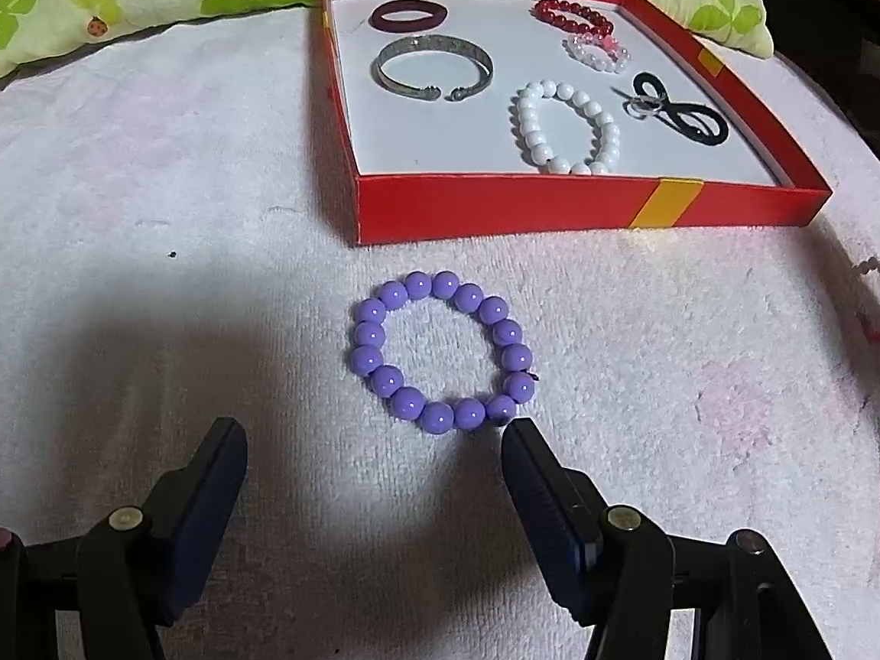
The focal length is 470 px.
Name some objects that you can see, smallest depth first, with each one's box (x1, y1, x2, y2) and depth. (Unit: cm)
1. purple bead bracelet: [349, 271, 536, 434], 14.1 cm
2. white bead bracelet: [515, 80, 620, 175], 19.9 cm
3. black cord bracelet: [614, 72, 729, 146], 22.3 cm
4. silver cuff bracelet: [370, 34, 493, 102], 24.0 cm

